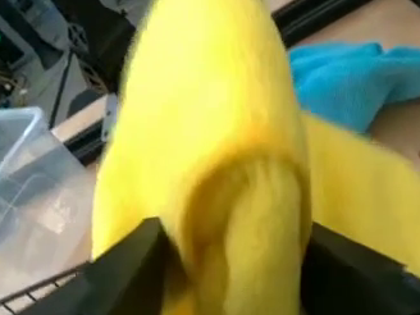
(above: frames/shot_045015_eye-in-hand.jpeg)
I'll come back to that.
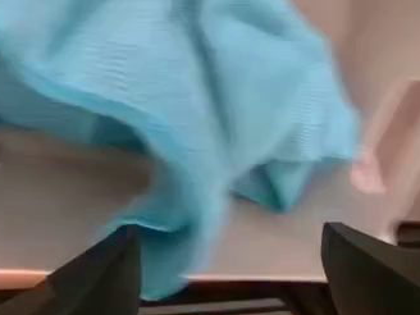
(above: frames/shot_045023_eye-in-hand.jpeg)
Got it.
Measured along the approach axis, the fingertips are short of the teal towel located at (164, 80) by 40 mm.
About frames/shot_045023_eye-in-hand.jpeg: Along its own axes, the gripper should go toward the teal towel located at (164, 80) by 19 mm left and 38 mm up.
